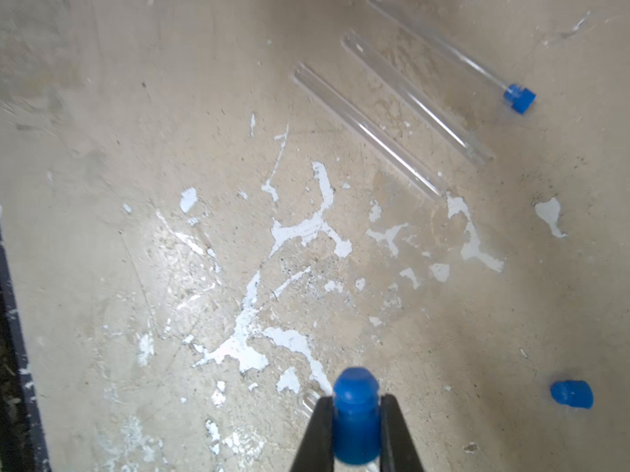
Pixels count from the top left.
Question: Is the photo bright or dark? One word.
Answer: Bright

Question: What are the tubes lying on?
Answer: A worn beige surface with pale patches

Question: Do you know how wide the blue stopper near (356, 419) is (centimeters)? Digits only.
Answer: 1.3

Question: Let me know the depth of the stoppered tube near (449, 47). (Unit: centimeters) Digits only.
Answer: 25.4

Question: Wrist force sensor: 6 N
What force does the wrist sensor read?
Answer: 6 N

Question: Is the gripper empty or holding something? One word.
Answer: Holding

